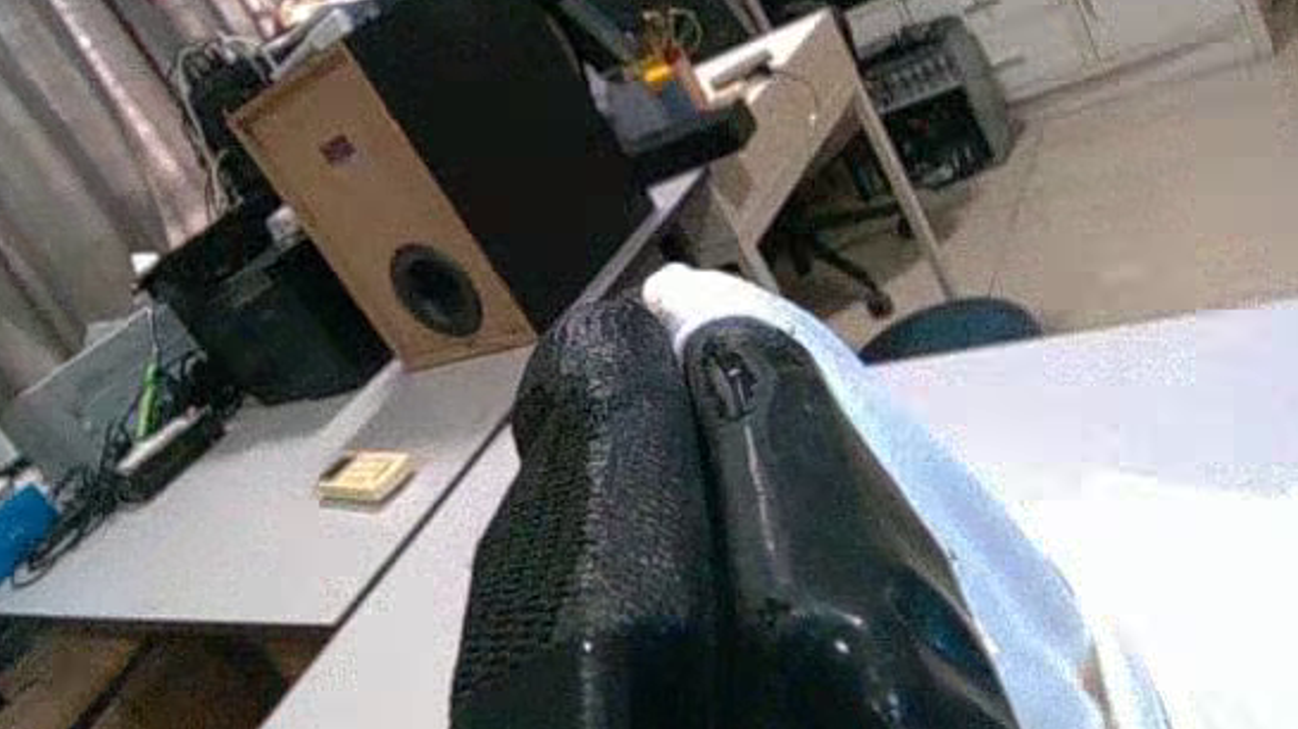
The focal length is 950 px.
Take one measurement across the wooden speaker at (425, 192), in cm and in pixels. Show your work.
Real size: about 32.5 cm
Endpoints: (330, 261), (582, 81)
Size in the image = sqrt((582 - 330)^2 + (261 - 81)^2) = 310 px
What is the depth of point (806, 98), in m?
1.265
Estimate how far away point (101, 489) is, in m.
1.154
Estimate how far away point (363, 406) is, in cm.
101.1
